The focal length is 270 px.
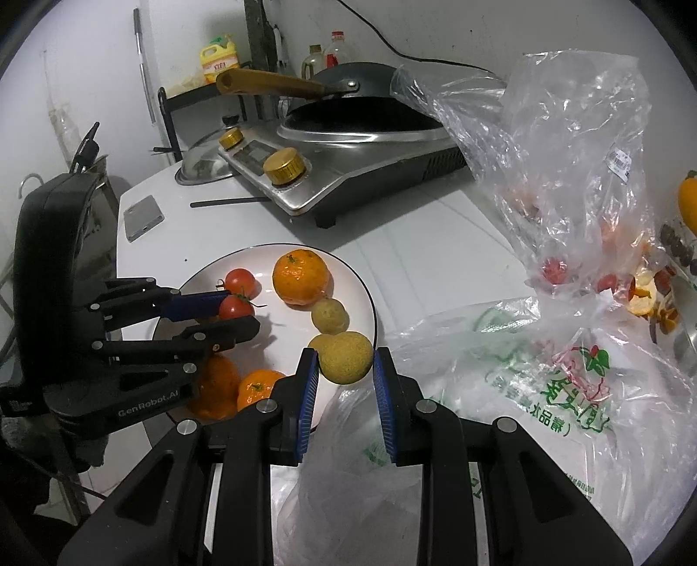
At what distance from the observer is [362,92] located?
34.2 centimetres

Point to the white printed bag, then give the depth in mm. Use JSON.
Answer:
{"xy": [545, 392], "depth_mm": 150}

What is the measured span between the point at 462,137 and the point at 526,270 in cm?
18.2

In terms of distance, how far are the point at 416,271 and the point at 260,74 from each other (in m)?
0.258

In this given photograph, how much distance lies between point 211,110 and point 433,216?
111.9 centimetres

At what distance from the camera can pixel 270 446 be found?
6.5cm

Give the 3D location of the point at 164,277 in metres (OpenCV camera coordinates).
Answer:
(-0.218, -0.008, 0.271)

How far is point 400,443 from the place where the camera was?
66 millimetres

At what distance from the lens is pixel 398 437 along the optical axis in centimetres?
6.8

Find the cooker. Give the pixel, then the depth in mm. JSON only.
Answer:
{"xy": [349, 174], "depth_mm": 229}

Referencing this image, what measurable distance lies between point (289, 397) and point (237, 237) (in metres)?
0.270

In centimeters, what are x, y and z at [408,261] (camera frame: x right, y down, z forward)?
(6.4, -2.3, 26.0)

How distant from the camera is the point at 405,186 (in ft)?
1.139

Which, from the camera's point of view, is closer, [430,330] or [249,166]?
[430,330]

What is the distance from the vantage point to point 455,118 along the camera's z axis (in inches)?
10.95

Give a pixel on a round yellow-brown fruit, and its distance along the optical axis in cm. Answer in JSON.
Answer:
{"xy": [344, 357], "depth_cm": 11.2}

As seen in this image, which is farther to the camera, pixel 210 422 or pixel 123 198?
pixel 123 198

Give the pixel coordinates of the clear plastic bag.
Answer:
[566,153]

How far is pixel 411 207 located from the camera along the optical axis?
328 mm

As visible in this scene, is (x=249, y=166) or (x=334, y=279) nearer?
(x=334, y=279)

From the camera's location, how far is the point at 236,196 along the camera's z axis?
0.389 m
